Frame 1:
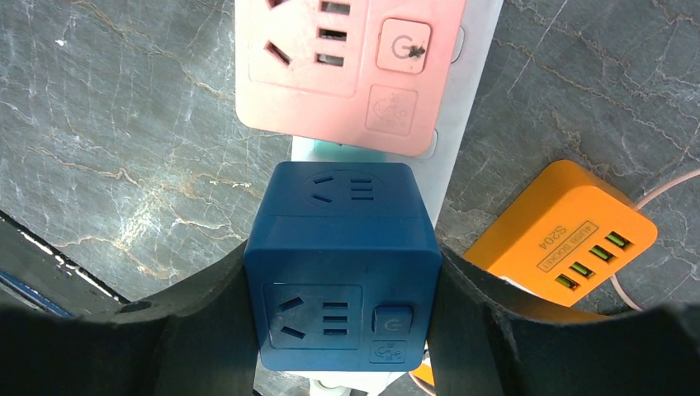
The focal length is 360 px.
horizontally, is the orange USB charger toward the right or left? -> right
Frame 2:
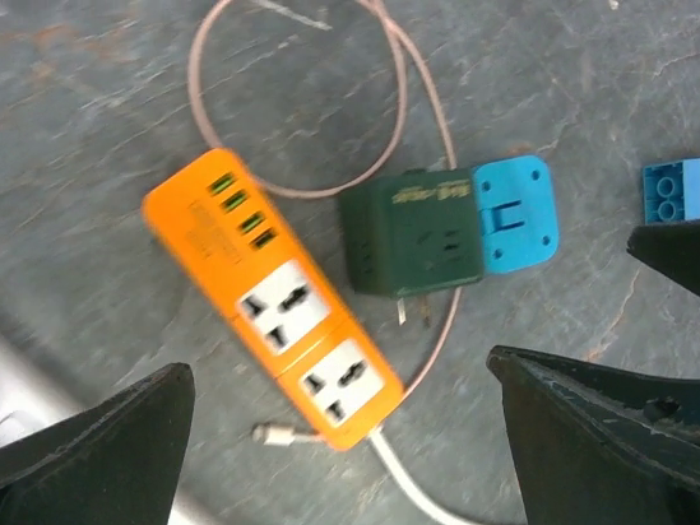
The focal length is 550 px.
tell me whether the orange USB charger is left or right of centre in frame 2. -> left
